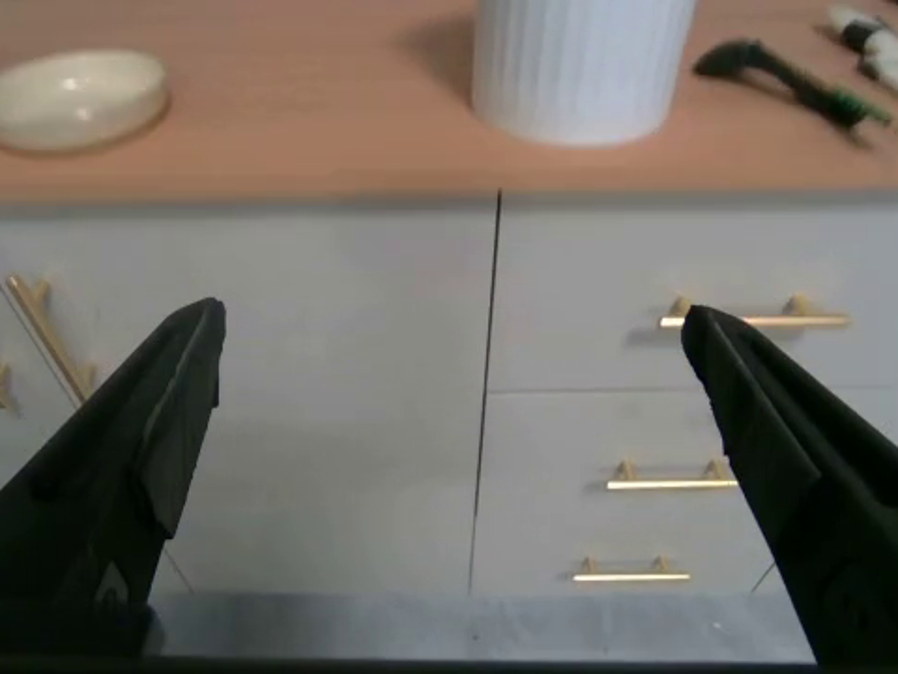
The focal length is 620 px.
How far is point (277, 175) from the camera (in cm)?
38.1
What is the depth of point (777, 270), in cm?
45.3
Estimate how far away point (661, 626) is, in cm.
90.3
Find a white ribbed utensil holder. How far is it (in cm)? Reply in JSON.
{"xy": [575, 57], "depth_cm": 35.6}
